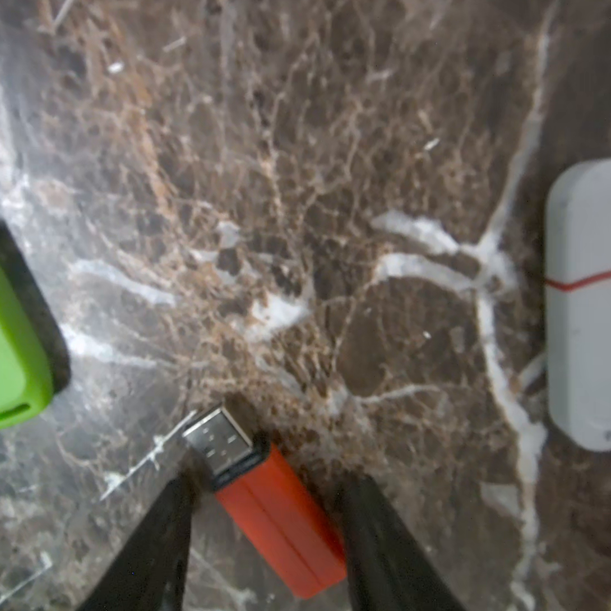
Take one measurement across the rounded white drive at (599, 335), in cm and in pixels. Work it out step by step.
Physical size ≈ 6.0 cm
Opposite edges: (599, 160), (599, 450)
Size in pixels = 450 - 160 = 290 px
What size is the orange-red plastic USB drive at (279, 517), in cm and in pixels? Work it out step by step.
Physical size ≈ 5.2 cm
Opposite edges: (203, 415), (330, 585)
Size in pixels = sqrt((330 - 203)^2 + (585 - 415)^2) = 212 px
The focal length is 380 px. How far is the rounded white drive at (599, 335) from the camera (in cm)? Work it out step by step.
Depth = focal length * physical size / size in pixels = 380 * 6.0 / 290 = 7.9 cm
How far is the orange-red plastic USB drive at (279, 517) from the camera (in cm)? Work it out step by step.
Depth = focal length * physical size / size in pixels = 380 * 5.2 / 212 = 9.3 cm
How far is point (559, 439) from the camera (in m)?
0.093
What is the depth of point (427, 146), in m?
0.078
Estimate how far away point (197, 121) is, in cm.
7.7
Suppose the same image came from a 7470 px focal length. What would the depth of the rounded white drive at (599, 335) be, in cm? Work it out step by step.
Depth = focal length * physical size / size in pixels = 7470 * 6.0 / 290 = 154.6 cm
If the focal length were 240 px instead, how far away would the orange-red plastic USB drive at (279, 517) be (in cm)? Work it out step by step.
Depth = focal length * physical size / size in pixels = 240 * 5.2 / 212 = 5.9 cm
